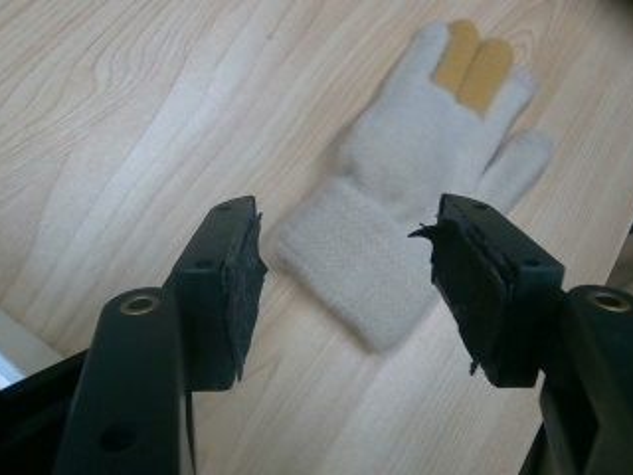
Give me the depth of the surface at (167, 345). Answer in millimetres. Answer: Approx. 64 mm
Depth of the surface at (20, 40) from the viewer, in millimetres? Answer: Approx. 208 mm
How far into the scene is the surface at (333, 311), counting from the camera, in millimetres? Answer: Approx. 195 mm
Find the depth of the surface at (493, 117). Answer in millimetres. Answer: Approx. 240 mm
I want to know how far the surface at (101, 143) is from the camera. Answer in millimetres. Answer: Approx. 203 mm
